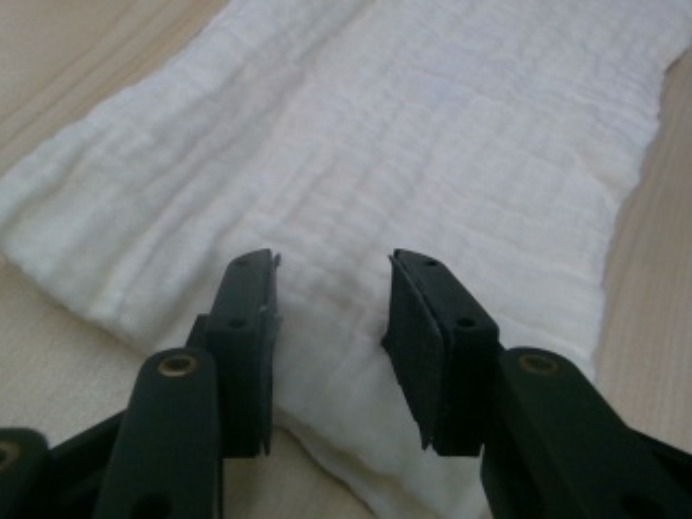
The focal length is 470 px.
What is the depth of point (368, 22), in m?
0.17
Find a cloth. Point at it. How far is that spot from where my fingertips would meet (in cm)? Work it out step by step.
Where the fingertips would meet: pixel (327, 290), depth ≈ 11.4 cm
Cloth: pixel (355, 128), depth ≈ 13.8 cm
Forward = object depth - fingertip depth = 13.8 - 11.4 = 2.4 cm
Right of the fingertips ≈ 1.0 cm
Down from the fingertips ≈ -4.6 cm
Total distance = √(forward² + right² + down²) = √(2.4² + 1.0² + (-4.6)²) = 5.3 cm
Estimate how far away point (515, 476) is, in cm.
6.4
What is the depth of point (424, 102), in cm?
15.8
